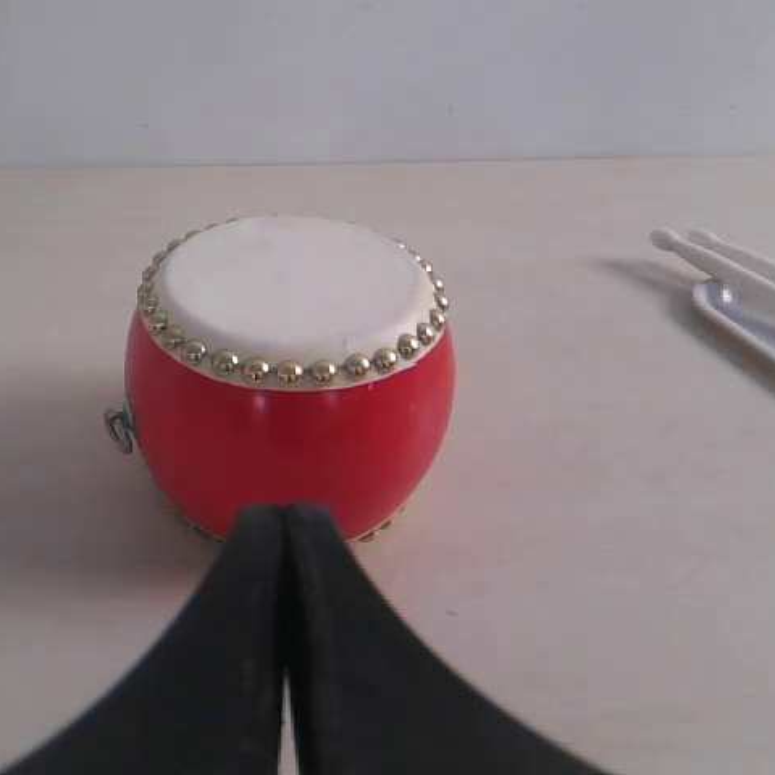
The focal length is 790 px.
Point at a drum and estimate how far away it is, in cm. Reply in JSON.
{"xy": [289, 367], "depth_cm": 27.4}
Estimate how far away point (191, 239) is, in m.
0.335
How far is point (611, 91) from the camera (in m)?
0.666
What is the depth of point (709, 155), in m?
0.708
